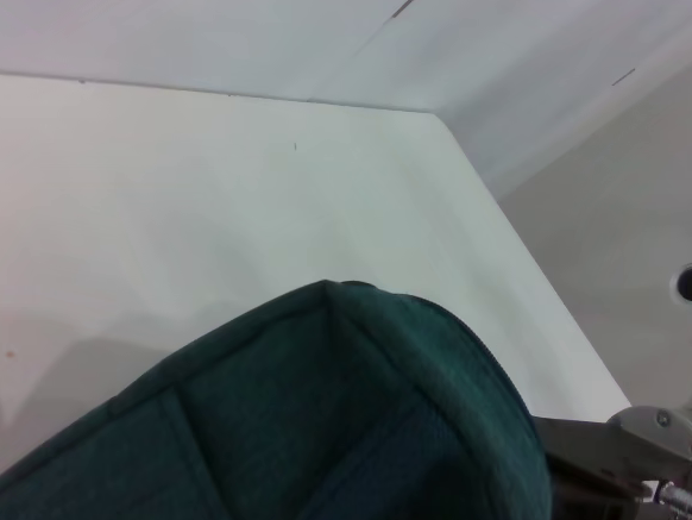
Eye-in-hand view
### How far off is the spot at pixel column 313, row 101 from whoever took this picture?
about 63.5 cm

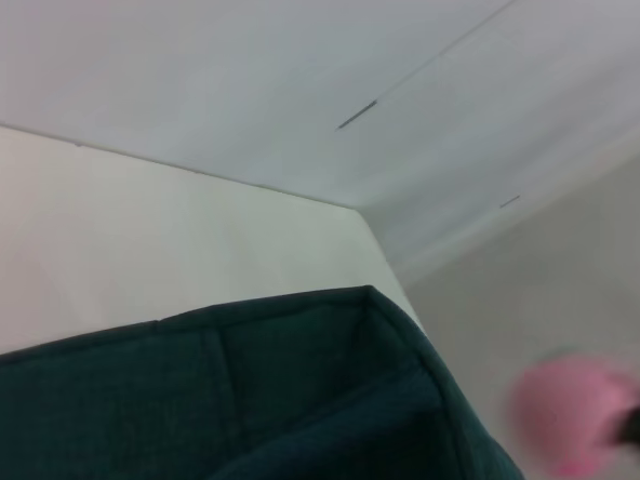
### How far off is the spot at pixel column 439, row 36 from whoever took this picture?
about 52.6 cm

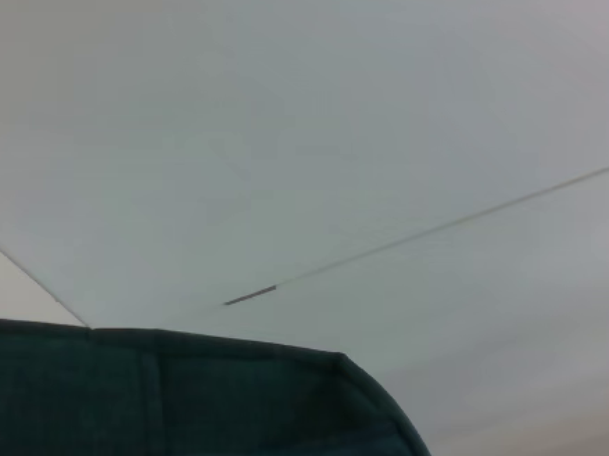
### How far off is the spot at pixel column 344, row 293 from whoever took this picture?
about 70.2 cm

